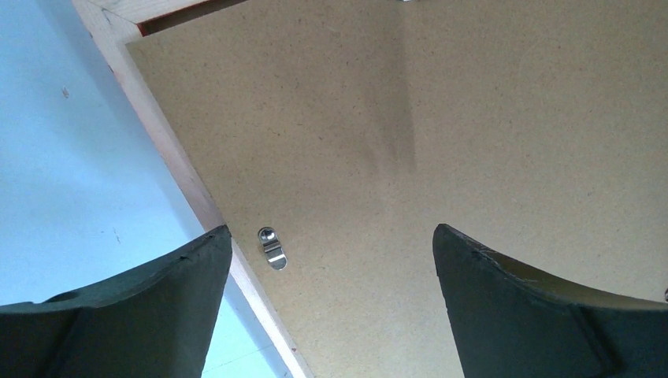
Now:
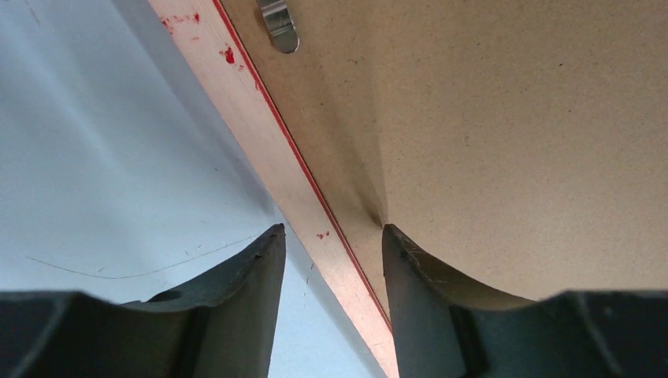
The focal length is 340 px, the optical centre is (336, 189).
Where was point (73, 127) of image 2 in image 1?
hidden
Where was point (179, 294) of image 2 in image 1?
on the gripper
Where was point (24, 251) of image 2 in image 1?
out of view
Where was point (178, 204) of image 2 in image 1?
hidden
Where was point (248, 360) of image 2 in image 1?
on the gripper
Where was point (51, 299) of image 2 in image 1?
on the gripper
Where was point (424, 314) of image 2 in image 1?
on the gripper
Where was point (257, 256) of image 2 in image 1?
on the gripper
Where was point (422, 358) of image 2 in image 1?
on the gripper
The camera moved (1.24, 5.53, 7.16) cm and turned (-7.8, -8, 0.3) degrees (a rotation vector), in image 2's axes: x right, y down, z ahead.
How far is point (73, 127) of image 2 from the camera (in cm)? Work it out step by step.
Match in image 1: hidden, so can't triangulate
Depth by eye ~ 12.4 cm
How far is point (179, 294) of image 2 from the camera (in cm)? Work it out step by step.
Match in image 1: it moves with the camera, so can't triangulate
Depth by eye ~ 7.5 cm
